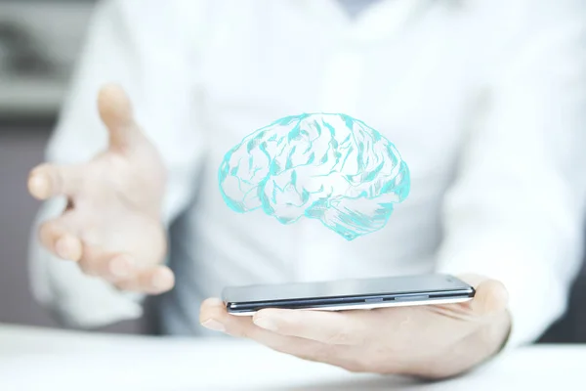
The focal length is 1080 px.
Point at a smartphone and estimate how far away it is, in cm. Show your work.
Pixel: (349, 293)
Edges: (224, 299), (474, 289)
Apparent size = √((474 - 224)² + (299 - 289)²) = 250 px
Real size ≈ 14.3 cm
Depth = focal length · real size / apparent size = 1080 · 14.3 / 250 = 61.8 cm
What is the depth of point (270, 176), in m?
0.65
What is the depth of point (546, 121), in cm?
91.4
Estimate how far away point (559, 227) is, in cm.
87.4
